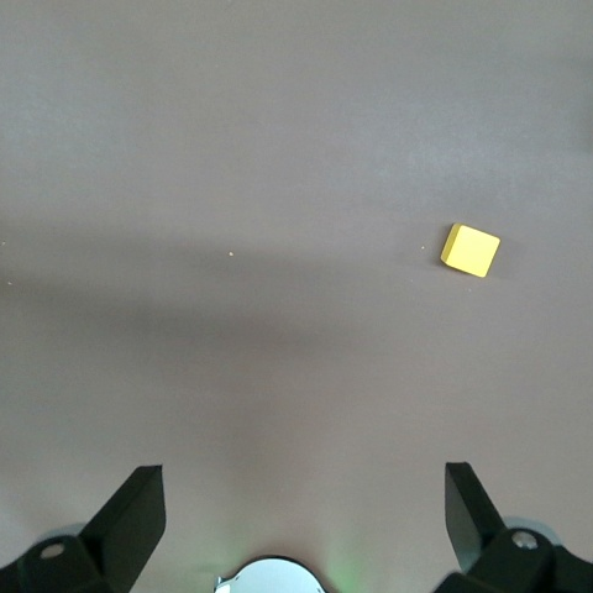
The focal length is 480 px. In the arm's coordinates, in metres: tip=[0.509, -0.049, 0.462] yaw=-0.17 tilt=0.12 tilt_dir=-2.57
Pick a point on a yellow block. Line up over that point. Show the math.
Yellow block: pixel (470, 250)
Going straight down, the gripper lands at: (356, 274)
Gap right in the image ≈ 0.136 m
Gap up in the image ≈ 0.036 m
Image right, in the arm's axes = (cos(yaw), sin(yaw)) = (cos(-0.17), sin(-0.17)) = (0.986, -0.169)
Image up, in the arm's axes = (-sin(yaw), cos(yaw)) = (0.169, 0.986)
Move = gap right * image right + gap up * image up = 0.136 * (0.986, -0.169) + 0.036 * (0.169, 0.986) = (0.140, 0.013) m
Target = tip + move = (0.509, -0.049) + (0.140, 0.013) = (0.649, -0.036) m
Distance to move = sqrt(0.140^2 + 0.013^2) = 0.141 m
Lined up to begin with (within 0.02 m)? 0.141 >= 0.02, so no
